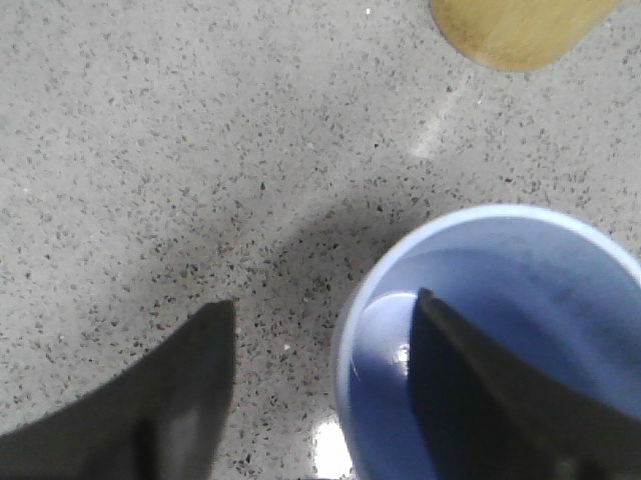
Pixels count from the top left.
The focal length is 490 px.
the depth at the spot at (x=72, y=206)? Answer: 0.21 meters or so.
Which is farther from the spot the photo was taken from, the spot at (x=524, y=63) or the spot at (x=581, y=395)? Answer: It's the spot at (x=524, y=63).
Between the spot at (x=505, y=448) and the spot at (x=216, y=160), which is further from where the shot was taken? Answer: The farther one is the spot at (x=216, y=160).
distance from camera to the spot at (x=43, y=197)? Answer: 0.21 meters or so.
